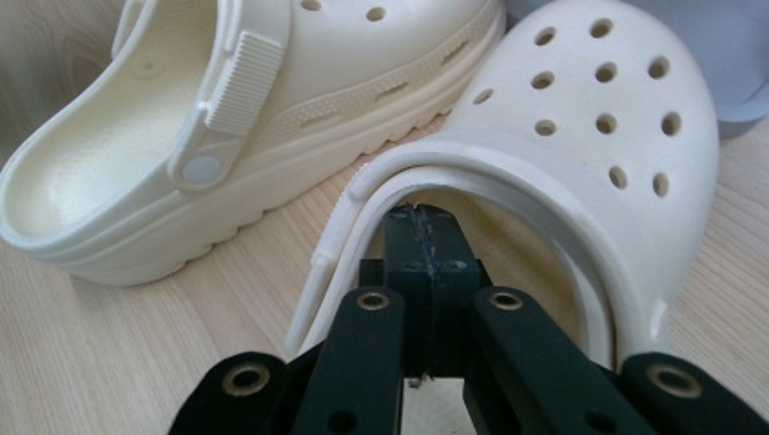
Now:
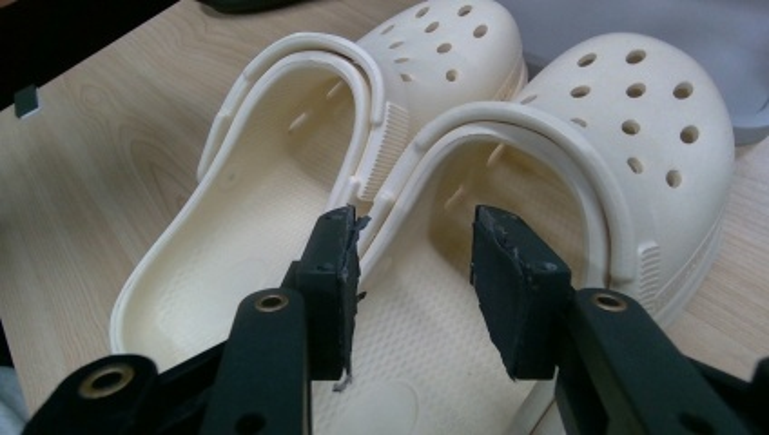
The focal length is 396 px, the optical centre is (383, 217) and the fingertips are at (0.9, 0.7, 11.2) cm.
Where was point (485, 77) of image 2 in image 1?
[422, 26]
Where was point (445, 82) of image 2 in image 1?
[363, 20]
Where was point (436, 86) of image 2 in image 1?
[347, 23]
